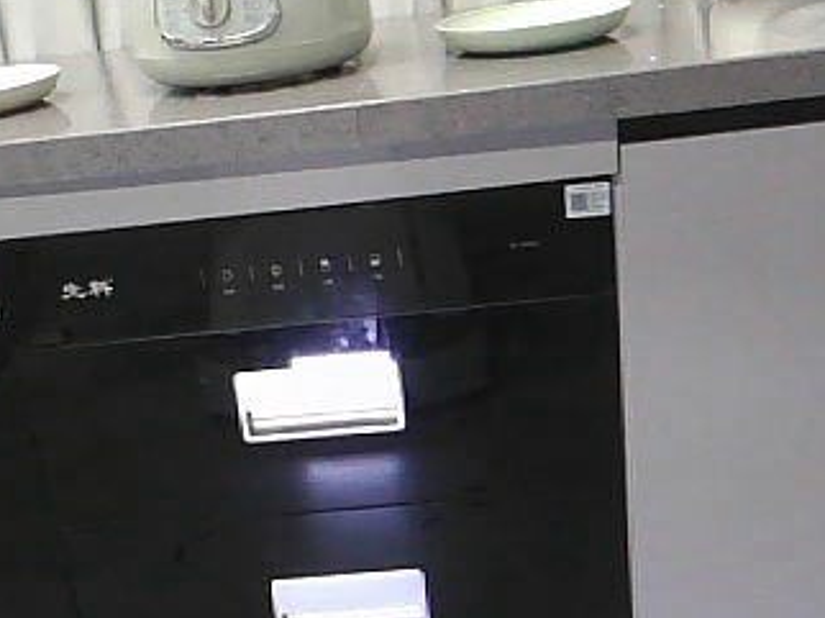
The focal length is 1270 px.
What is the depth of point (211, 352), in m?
1.226
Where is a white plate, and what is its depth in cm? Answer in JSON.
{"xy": [495, 39], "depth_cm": 121.3}
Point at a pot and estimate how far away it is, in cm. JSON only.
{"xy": [244, 11], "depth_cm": 117.4}
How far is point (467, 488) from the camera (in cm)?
127.7
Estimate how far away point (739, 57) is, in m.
1.067
